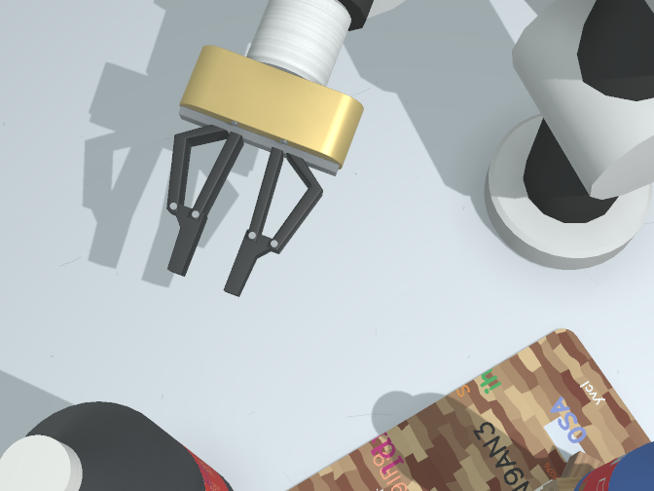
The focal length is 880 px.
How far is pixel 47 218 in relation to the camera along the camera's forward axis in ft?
2.424

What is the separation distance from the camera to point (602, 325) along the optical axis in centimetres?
68.8

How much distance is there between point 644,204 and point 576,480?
9.33 inches

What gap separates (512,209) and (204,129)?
0.257 meters

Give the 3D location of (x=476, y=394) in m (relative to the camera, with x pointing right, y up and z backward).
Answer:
(0.114, -0.113, -0.671)

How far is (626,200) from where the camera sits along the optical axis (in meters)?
0.688

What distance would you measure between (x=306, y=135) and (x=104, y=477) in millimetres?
263

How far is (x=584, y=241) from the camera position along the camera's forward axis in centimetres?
67.7

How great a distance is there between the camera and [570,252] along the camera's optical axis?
675 millimetres

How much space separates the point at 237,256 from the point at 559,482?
9.93 inches

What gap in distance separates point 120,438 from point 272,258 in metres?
0.324

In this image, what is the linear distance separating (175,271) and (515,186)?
286mm

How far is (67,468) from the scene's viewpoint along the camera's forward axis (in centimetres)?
35.5

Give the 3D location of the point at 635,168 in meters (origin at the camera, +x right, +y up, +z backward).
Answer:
(0.194, 0.048, -0.550)

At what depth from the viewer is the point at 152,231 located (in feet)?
2.399

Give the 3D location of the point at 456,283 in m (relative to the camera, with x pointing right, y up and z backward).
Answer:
(0.104, -0.031, -0.705)

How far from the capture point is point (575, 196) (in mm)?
638

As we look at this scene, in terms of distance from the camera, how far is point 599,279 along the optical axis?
2.304ft
